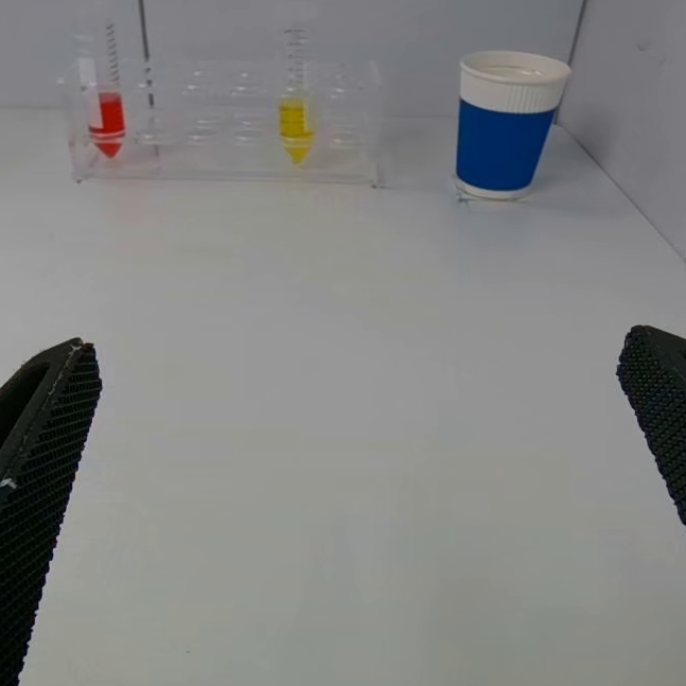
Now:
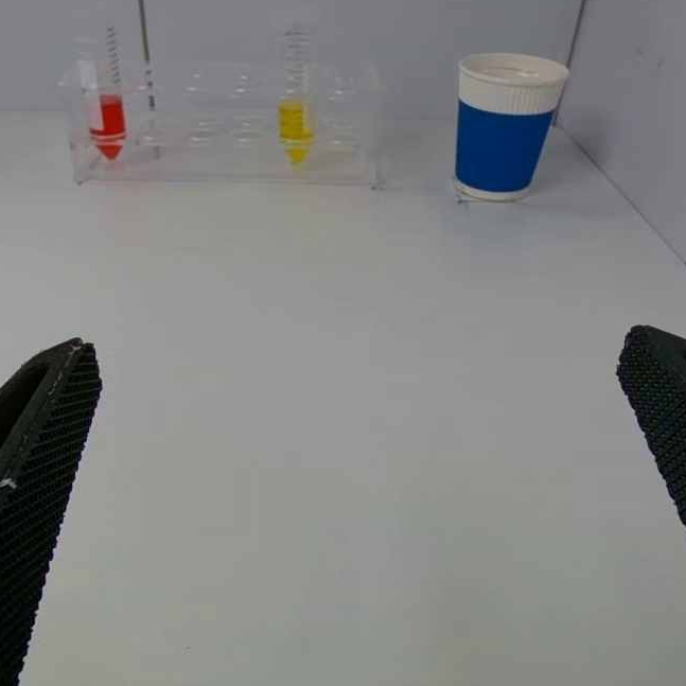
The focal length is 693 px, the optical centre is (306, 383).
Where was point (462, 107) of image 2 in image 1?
[464, 106]
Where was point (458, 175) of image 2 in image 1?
[459, 174]
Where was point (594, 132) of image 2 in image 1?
[595, 130]
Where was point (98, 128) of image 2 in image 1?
[97, 126]
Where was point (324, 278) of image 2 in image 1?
[325, 277]
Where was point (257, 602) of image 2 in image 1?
[257, 604]
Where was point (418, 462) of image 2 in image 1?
[419, 463]
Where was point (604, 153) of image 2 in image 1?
[606, 151]
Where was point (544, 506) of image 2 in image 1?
[546, 507]
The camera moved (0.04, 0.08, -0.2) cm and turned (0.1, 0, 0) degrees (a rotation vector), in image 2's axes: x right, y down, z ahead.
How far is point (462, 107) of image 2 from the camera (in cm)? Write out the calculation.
Match in image 1: (464, 106)
Lens distortion: small
Without the rotation = (464, 106) rotated by (-0.1, 0, 0) degrees = (464, 107)
Disparity in x = 464 − 462 = 2 px, too small to triangulate
Depth ≈ 50.3 cm
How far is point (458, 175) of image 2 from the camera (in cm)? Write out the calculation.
Match in image 1: (459, 174)
Lens distortion: small
Without the rotation = (459, 174) rotated by (-0.1, 0, 0) degrees = (459, 175)
Disparity in x = 459 − 458 = 1 px, too small to triangulate
Depth ≈ 53.7 cm
